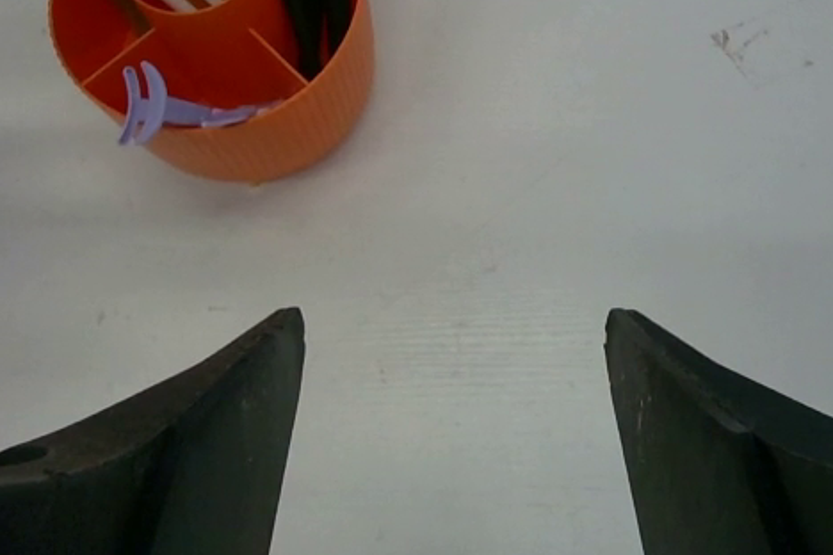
Input: how much further forward from the fingertips to the orange cup
Roughly is fine.
Output: about 19 cm
Input: Give the horizontal offset in the image from the fingertips to the orange cup. Roughly is fine.
Output: left 11 cm
